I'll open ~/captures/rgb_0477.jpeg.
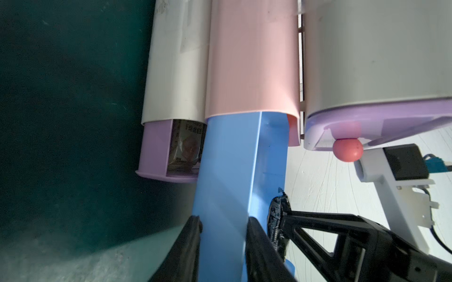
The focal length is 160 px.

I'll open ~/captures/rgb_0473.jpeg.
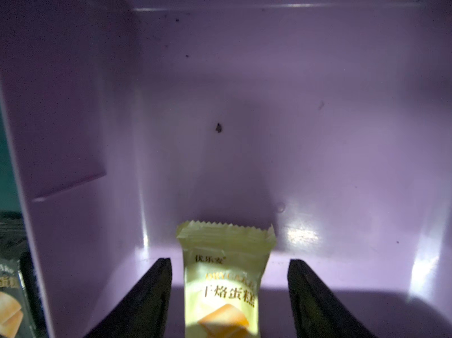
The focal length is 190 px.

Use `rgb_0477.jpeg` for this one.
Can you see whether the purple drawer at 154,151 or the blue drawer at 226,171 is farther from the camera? purple drawer
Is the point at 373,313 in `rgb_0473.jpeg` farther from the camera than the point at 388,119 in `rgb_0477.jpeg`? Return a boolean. true
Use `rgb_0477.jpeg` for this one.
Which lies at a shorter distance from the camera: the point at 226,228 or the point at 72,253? point at 226,228
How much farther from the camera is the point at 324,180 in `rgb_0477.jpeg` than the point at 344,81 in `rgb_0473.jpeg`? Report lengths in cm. 57.7
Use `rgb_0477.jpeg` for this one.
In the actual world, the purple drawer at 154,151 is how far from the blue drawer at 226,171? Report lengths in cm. 6.6
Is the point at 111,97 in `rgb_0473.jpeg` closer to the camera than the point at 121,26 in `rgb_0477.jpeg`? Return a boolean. true
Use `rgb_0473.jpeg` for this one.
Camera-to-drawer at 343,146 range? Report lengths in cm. 10.2
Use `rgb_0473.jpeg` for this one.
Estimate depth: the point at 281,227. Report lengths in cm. 11.4
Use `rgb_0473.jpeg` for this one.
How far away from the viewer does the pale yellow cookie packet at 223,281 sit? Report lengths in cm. 10.1
